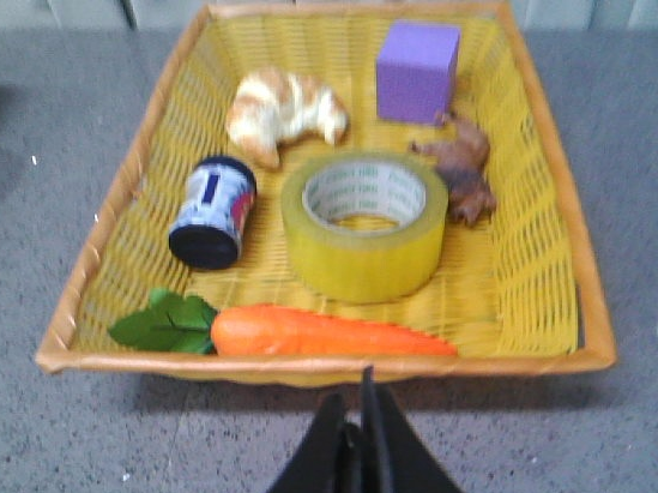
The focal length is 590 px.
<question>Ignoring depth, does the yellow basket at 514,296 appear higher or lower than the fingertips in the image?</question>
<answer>Higher</answer>
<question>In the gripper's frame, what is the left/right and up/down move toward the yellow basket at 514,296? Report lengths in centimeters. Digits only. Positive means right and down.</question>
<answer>[10.0, 7.3]</answer>
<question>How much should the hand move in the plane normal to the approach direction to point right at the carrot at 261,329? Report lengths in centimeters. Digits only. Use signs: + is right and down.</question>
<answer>[-5.2, 7.3]</answer>
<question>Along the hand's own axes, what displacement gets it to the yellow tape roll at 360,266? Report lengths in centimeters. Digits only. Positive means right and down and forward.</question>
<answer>[0.3, 5.1, 24.0]</answer>
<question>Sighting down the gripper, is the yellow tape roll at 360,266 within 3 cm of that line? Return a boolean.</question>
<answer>False</answer>
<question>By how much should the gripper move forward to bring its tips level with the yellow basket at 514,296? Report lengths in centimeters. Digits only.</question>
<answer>24.6</answer>
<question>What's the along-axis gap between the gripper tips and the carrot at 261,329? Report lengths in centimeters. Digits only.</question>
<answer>19.7</answer>
